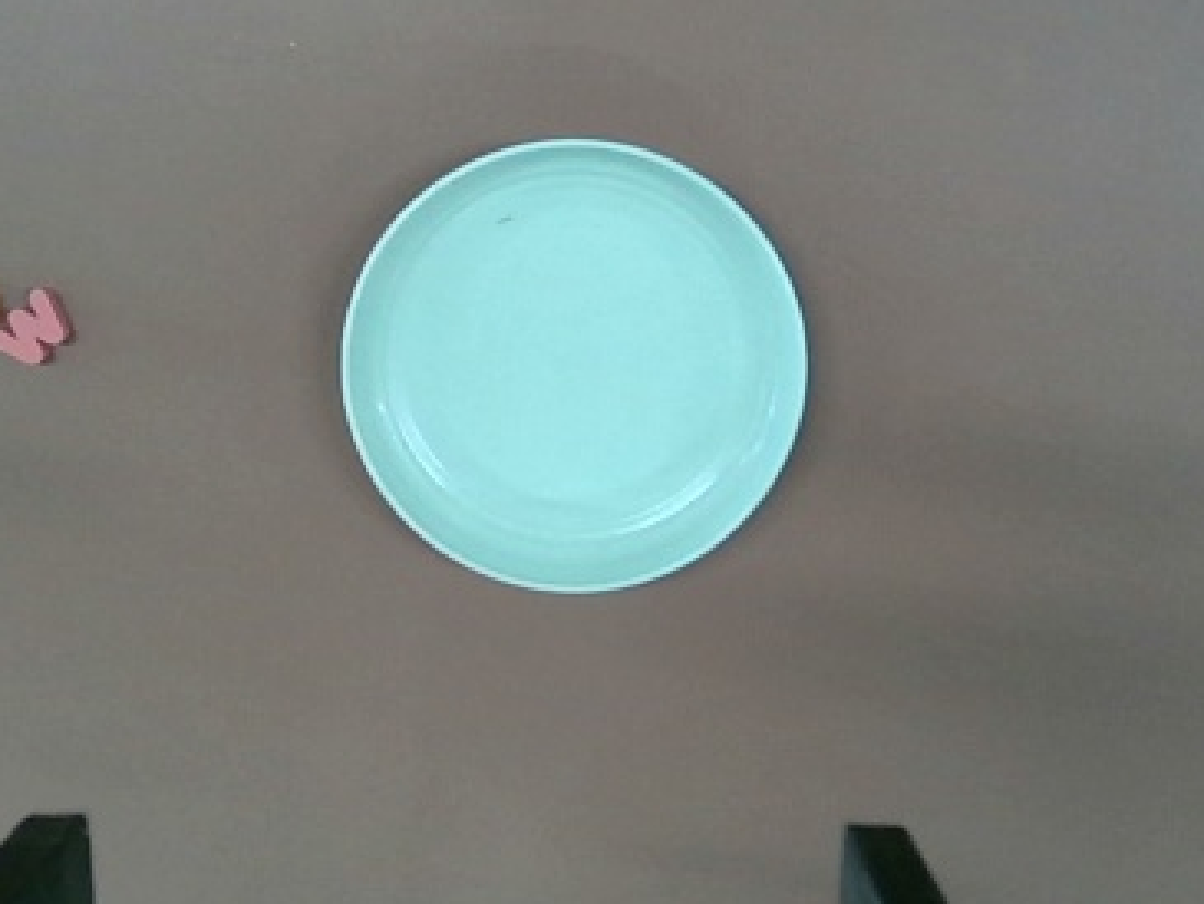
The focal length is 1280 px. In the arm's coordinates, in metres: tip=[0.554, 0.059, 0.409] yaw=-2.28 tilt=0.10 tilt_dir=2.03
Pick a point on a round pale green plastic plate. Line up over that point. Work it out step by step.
Round pale green plastic plate: pixel (572, 341)
Going straight down, the gripper lands at: (563, 332)
Error right in the picture ≈ 0.003 m
Error up in the picture ≈ -0.004 m
Picture right, in the arm's axes = (cos(yaw), sin(yaw)) = (cos(-2.28), sin(-2.28)) = (-0.651, -0.759)
Picture up, in the arm's axes = (-sin(yaw), cos(yaw)) = (0.759, -0.651)
Move = error right × picture right + error up × picture up = 0.003 × (-0.651, -0.759) + (-0.004) × (0.759, -0.651) = (-0.005, 0.000) m
Goal = tip + move = (0.554, 0.059) + (-0.005, 0.000) = (0.549, 0.059) m
Length of the move = √((-0.005)² + 0.000²) = 0.005 m
Lined up already (within 0.02 m)? 0.005 < 0.02, so yes
